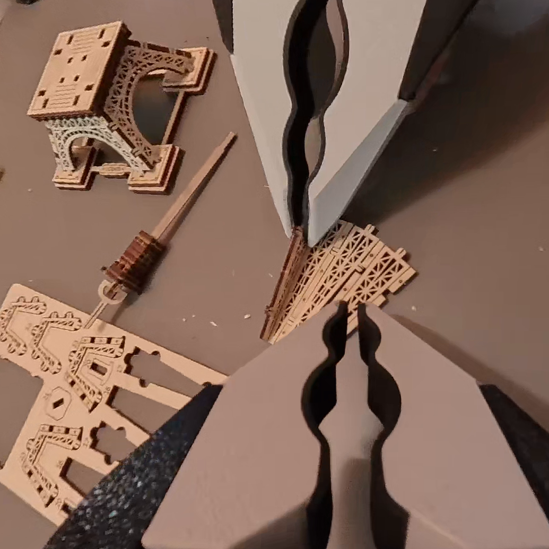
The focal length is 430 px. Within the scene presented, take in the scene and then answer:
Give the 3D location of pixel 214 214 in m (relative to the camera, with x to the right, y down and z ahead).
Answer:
(-0.025, -0.025, 0.222)

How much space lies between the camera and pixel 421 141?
18.1 cm

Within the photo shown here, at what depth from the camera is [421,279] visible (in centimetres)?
15.7

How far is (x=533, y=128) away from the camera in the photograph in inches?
6.26

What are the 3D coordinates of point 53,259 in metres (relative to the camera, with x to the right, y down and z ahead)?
(-0.115, -0.003, 0.267)

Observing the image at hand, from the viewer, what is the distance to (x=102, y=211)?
0.26m

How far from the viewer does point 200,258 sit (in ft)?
0.71

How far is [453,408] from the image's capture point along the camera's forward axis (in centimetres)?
8.1

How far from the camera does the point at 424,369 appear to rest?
0.10m

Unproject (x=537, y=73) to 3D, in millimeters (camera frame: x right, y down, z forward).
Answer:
(104, -77, 167)

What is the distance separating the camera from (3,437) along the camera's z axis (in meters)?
0.23

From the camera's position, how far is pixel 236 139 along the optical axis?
0.768 feet
